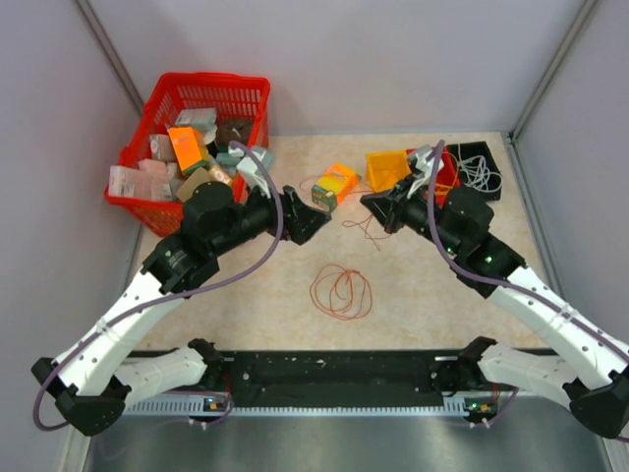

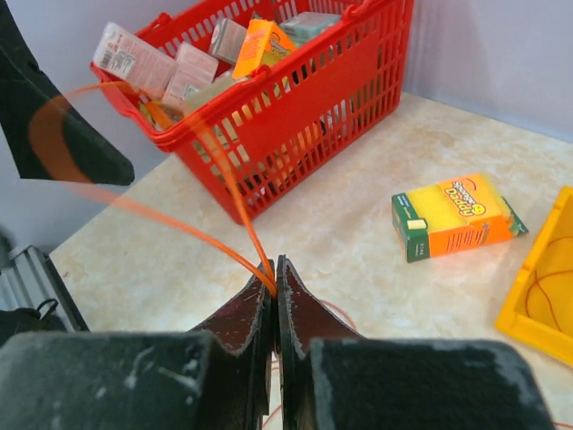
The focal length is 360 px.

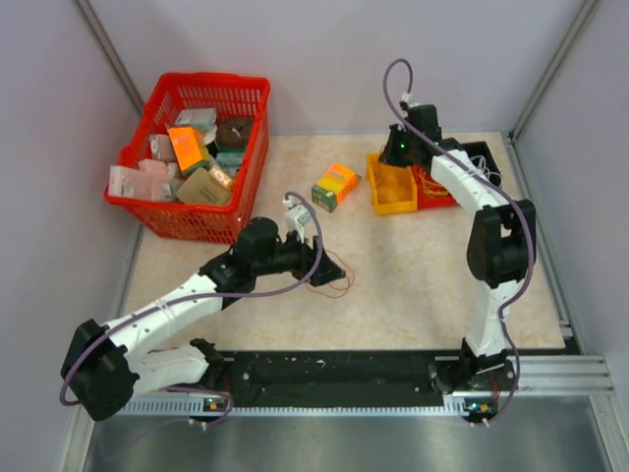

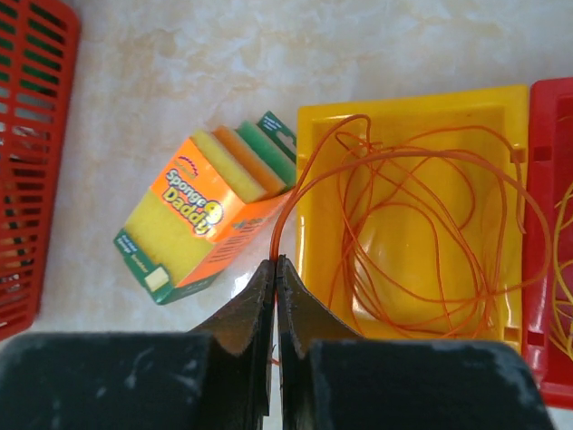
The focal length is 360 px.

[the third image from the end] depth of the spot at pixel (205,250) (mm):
593
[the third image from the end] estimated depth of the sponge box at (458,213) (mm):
437
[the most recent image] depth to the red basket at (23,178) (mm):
376
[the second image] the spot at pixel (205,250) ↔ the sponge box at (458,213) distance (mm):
386
